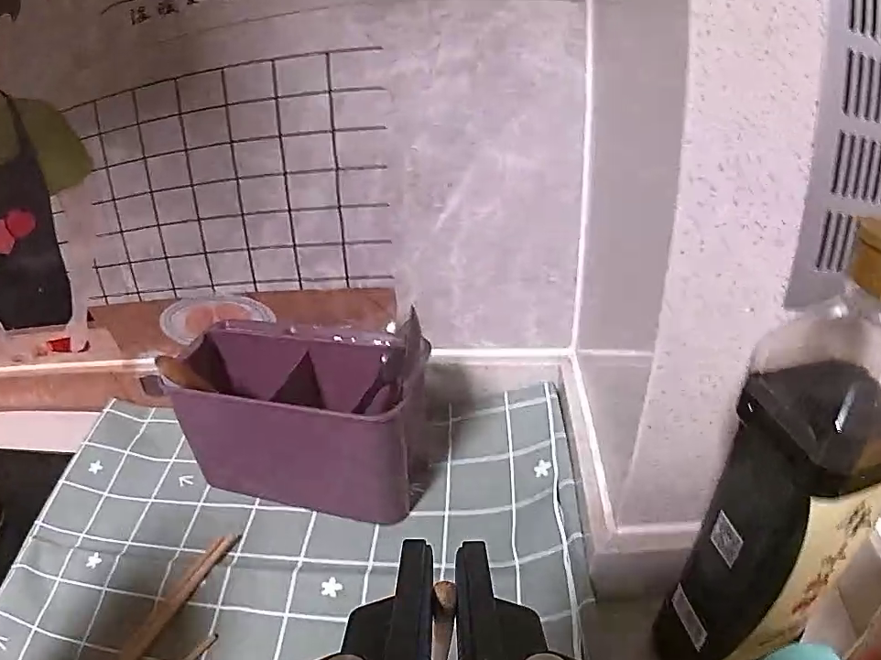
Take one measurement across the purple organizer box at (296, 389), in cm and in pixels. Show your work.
Physical span ~ 13.4 cm
Edges: (283, 502), (304, 326)
Apparent span = sqrt((304 - 283)**2 + (502 - 326)**2) = 177 px
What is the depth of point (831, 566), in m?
0.20
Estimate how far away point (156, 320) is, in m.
0.47
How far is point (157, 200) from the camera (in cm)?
40.4
